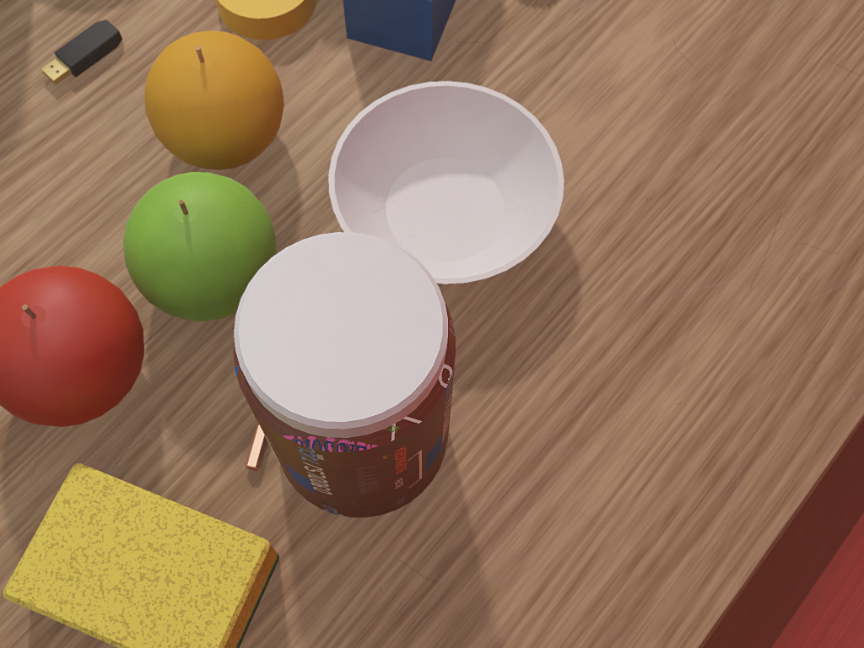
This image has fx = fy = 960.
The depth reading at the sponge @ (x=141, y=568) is 16.7 inches.
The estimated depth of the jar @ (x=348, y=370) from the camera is 13.7 inches.
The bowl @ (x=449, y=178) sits 21.3 inches from the camera.
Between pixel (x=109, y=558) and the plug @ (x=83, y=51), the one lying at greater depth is the plug @ (x=83, y=51).
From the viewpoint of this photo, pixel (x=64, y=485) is 17.3 inches away.
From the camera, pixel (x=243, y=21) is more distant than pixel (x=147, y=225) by 4.4 inches.
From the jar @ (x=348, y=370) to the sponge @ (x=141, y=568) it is 6.1 inches.
